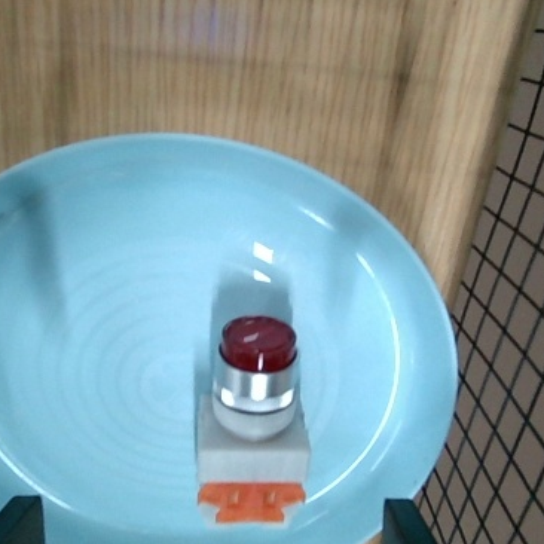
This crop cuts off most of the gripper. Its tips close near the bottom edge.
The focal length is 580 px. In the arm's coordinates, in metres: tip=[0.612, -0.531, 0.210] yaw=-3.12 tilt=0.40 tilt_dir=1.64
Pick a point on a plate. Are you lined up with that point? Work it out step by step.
Plate: at (67, 366)
Going straight down, the gripper lands at: (216, 463)
Offset right in the image: about -0.054 m
Offset up in the image: about 0.019 m
Image right, in the arm's axes = (cos(yaw), sin(yaw)) = (cos(-3.12), sin(-3.12)) = (-1.000, -0.022)
Image up, in the arm's axes = (-sin(yaw), cos(yaw)) = (0.022, -1.000)
Move = offset right * image right + offset up * image up = -0.054 * (-1.000, -0.022) + 0.019 * (0.022, -1.000) = (0.054, -0.018) m
Goal = tip + move = (0.612, -0.531) + (0.054, -0.018) = (0.666, -0.549) m
Length of the move = sqrt(0.054^2 + (-0.018)^2) = 0.057 m
Lined up (within 0.02 m)? 0.057 >= 0.02, so no
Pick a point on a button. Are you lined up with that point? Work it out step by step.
Button: at (253, 403)
Going straight down, the gripper lands at: (216, 463)
Offset right in the image: about 0.012 m
Offset up in the image: about 0.023 m
Image right, in the arm's axes = (cos(yaw), sin(yaw)) = (cos(-3.12), sin(-3.12)) = (-1.000, -0.022)
Image up, in the arm's axes = (-sin(yaw), cos(yaw)) = (0.022, -1.000)
Move = offset right * image right + offset up * image up = 0.012 * (-1.000, -0.022) + 0.023 * (0.022, -1.000) = (-0.011, -0.023) m
Goal = tip + move = (0.612, -0.531) + (-0.011, -0.023) = (0.601, -0.554) m
Length of the move = sqrt((-0.011)^2 + (-0.023)^2) = 0.025 m
Lined up (within 0.02 m)? 0.025 >= 0.02, so no
